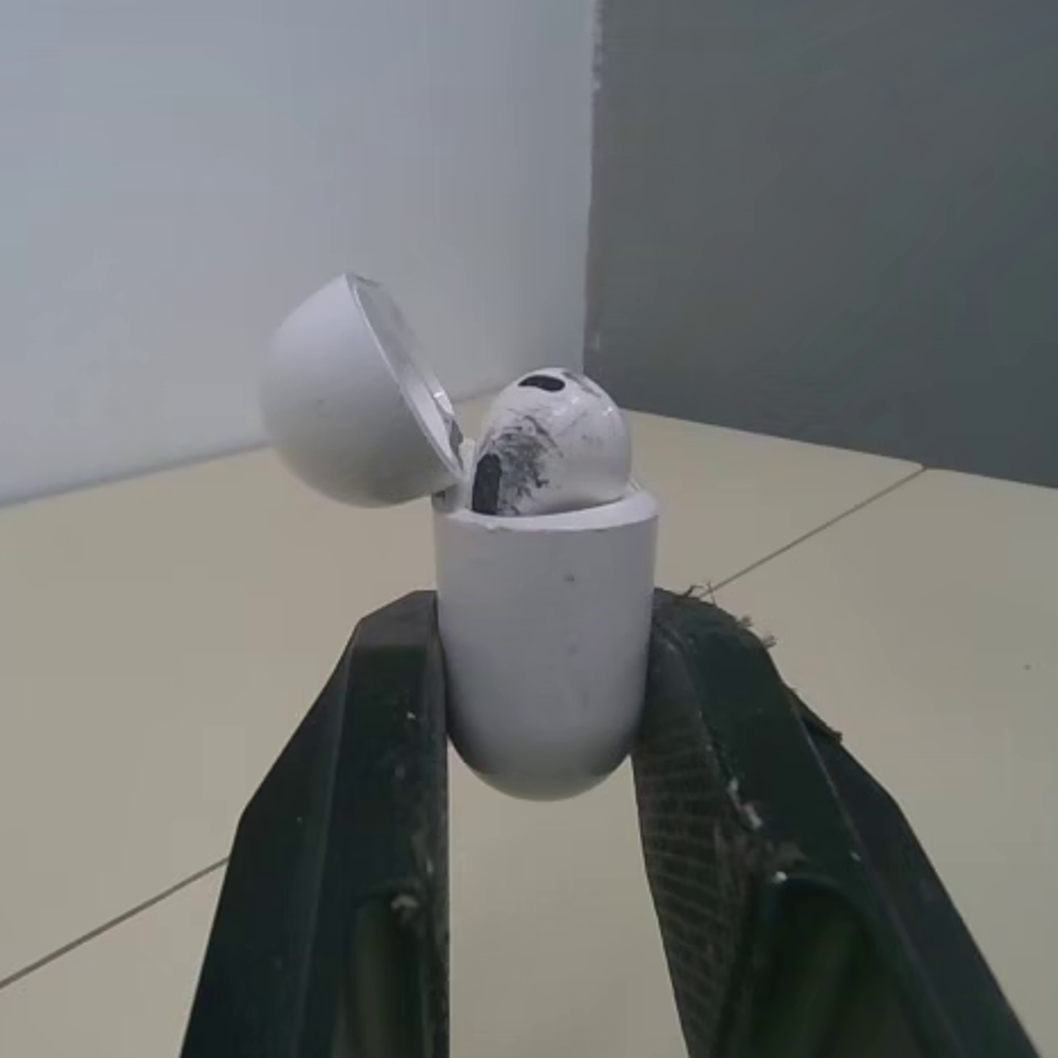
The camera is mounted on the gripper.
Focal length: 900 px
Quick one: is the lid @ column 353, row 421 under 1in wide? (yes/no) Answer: yes
